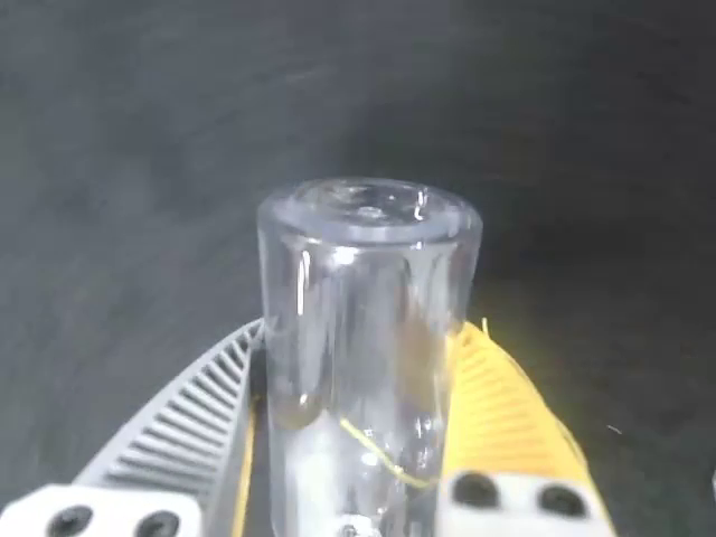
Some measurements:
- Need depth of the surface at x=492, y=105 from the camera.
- 0.12 meters or so.
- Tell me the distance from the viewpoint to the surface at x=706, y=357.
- I'd estimate 0.14 meters.
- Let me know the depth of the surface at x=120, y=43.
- I'd say 0.12 meters.
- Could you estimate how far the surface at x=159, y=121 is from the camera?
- Depth: 0.12 meters.
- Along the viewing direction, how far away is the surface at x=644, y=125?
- That's 0.12 meters.
